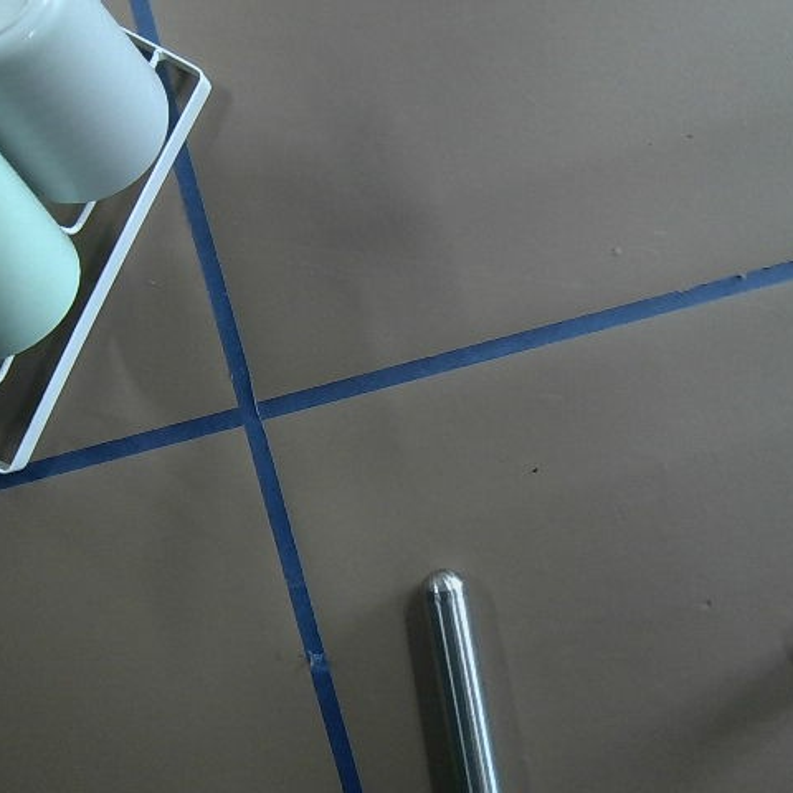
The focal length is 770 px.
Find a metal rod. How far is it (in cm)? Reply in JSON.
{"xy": [446, 598], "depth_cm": 38.7}
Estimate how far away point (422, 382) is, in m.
0.400
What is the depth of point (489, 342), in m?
0.400
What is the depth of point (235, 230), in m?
0.398
